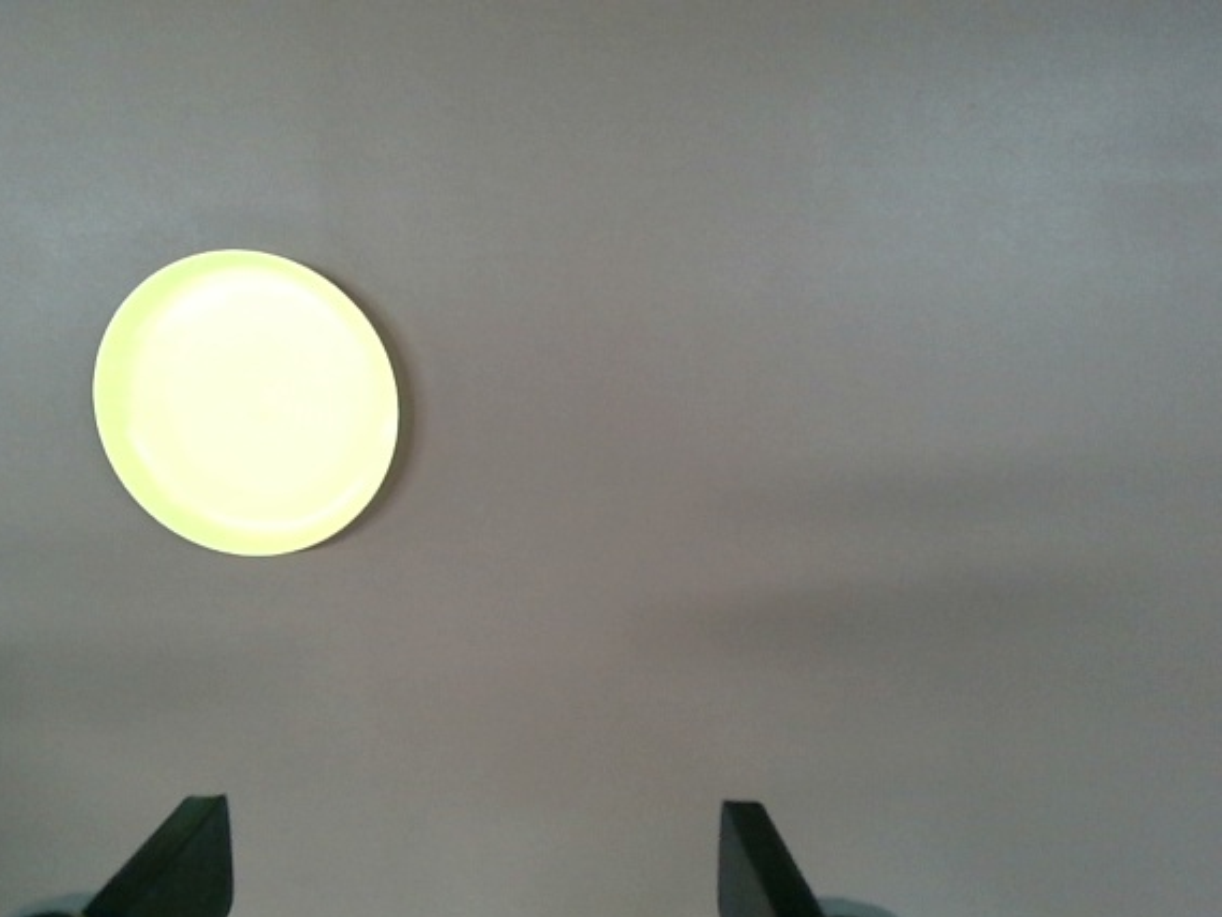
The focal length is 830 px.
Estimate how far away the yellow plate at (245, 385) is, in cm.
49.4
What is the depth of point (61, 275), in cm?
50.4
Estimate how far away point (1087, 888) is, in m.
0.592
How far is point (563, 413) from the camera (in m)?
0.522
